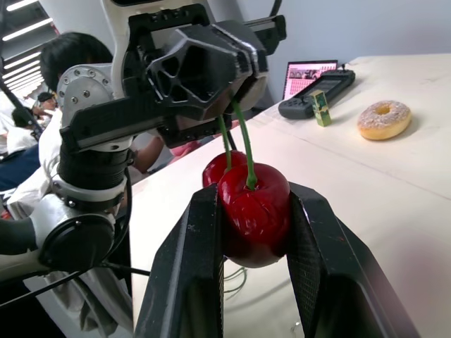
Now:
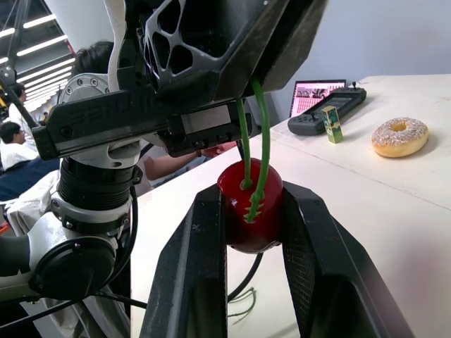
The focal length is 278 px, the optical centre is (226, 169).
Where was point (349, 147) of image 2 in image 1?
[336, 130]
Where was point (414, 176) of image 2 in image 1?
[395, 158]
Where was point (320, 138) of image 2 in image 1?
[309, 121]
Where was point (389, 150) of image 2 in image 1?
[373, 133]
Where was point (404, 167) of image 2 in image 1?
[387, 150]
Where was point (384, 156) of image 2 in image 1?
[368, 139]
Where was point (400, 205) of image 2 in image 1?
[381, 186]
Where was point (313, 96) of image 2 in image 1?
[306, 77]
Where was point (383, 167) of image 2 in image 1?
[368, 150]
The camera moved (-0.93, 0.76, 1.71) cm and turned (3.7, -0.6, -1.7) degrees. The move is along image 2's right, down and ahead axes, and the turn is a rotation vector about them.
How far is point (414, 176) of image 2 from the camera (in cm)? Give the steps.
Same point in image 1: (395, 158)
Lens distortion: small
Without the rotation = (395, 158) rotated by (-3.7, 0.6, 1.7) degrees = (399, 181)
Parallax in x = 399 - 414 = -15 px
Pixels from centre = 399 - 226 = 173 px
Depth = (focal length * move right - pixels from centre * move ahead) / parallax = (278 * (-0.93) - 173 * 1.71) / (-15) = (-258.54 - 295.83) / (-15) = -554.37 / (-15) = 37.0 cm
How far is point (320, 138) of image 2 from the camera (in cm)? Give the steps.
Same point in image 1: (309, 121)
Lens distortion: small
Without the rotation = (309, 121) rotated by (-3.7, 0.6, 1.7) degrees = (313, 142)
Parallax in x = 313 - 320 = -7 px, too small to triangulate
Depth: about 59.0 cm
